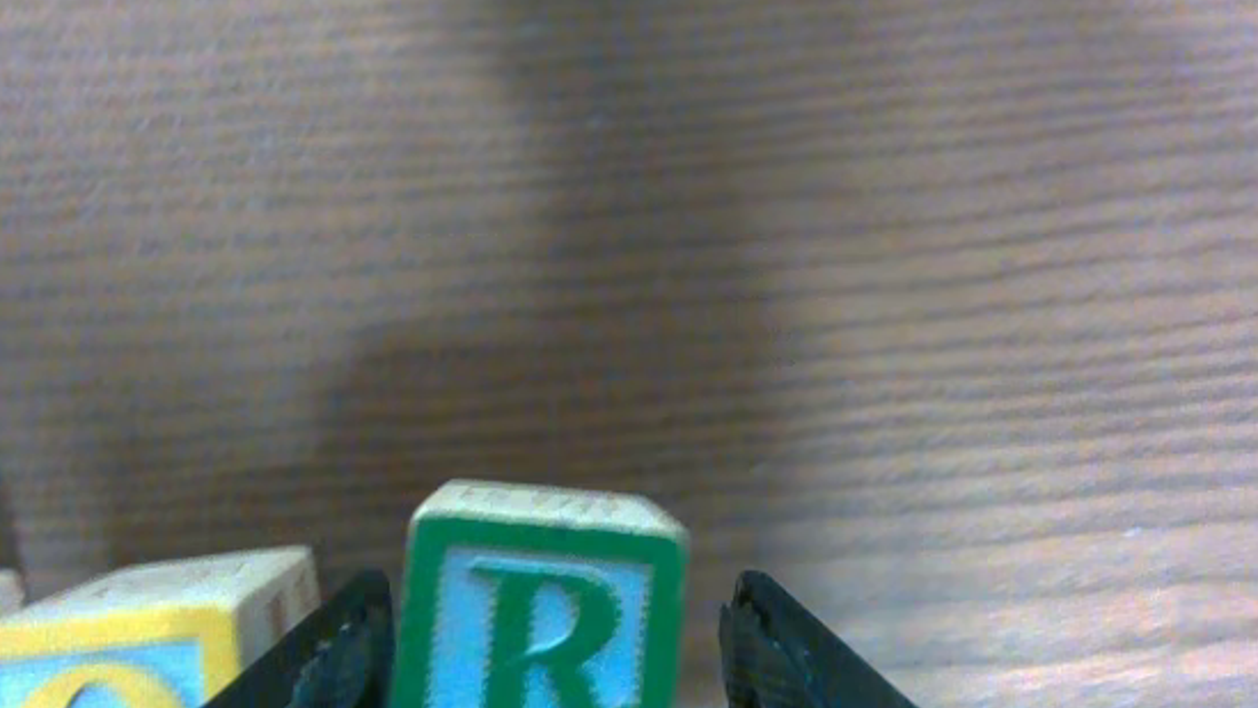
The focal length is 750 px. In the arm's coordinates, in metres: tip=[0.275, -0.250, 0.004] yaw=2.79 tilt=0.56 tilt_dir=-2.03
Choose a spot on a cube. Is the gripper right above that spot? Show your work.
Cube: at (544, 573)
Going straight down, the gripper lands at: (545, 617)
Error right in the image ≈ -0.001 m
Error up in the image ≈ 0.008 m
Image right, in the arm's axes = (cos(yaw), sin(yaw)) = (cos(2.79), sin(2.79)) = (-0.939, 0.344)
Image up, in the arm's axes = (-sin(yaw), cos(yaw)) = (-0.344, -0.939)
Move = error right × image right + error up × image up = -0.001 × (-0.939, 0.344) + 0.008 × (-0.344, -0.939) = (-0.002, -0.008) m
Target = tip + move = (0.275, -0.250) + (-0.002, -0.008) = (0.273, -0.258) m
Distance to move = √((-0.002)² + (-0.008)²) = 0.008 m
Lined up (within 0.02 m)? 0.008 < 0.02, so yes
